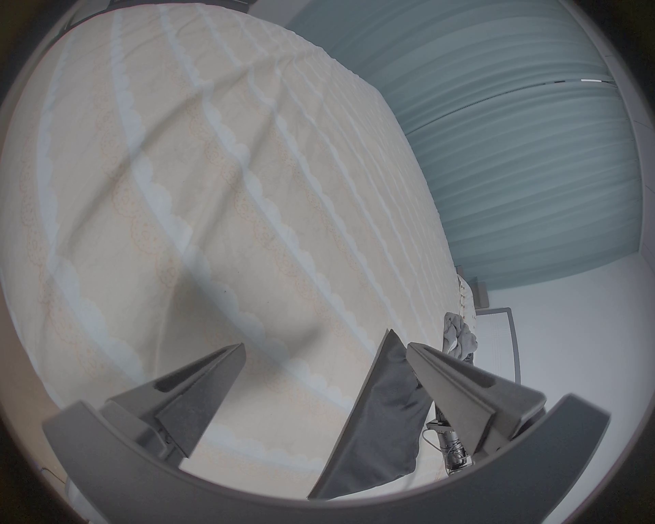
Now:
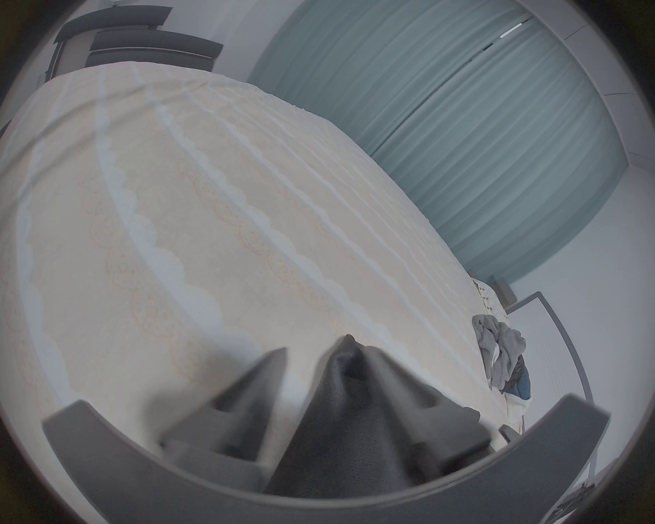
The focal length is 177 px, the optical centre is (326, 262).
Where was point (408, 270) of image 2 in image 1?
[416, 280]
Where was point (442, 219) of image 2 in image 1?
[450, 216]
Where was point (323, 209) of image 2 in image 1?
[385, 242]
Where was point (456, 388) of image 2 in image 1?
hidden
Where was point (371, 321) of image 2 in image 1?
[396, 317]
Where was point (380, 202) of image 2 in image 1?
[411, 215]
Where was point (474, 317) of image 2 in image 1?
[447, 314]
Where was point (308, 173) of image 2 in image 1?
[378, 204]
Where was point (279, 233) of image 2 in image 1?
[370, 270]
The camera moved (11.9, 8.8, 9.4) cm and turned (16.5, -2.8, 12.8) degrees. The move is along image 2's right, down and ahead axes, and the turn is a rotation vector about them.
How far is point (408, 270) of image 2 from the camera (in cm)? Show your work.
Same point in image 1: (416, 280)
Lens distortion: small
With the camera's turn undone = (416, 280) rotated by (-16.5, 2.8, -12.8) degrees = (441, 311)
Parallax in y = 311 - 270 = 41 px
Pixels from centre = 311 - 262 = 49 px
Depth = (focal length * move down - pixels from centre * move ahead) / parallax = (177 * 8.8 - 49 * 9.4) / 41 = (1557.6 - 460.6) / 41 = 1097 / 41 = 26.8 cm
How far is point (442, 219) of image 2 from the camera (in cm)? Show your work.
Same point in image 1: (450, 216)
Lens distortion: too large to triangulate
Depth by eye ≈ 121.2 cm
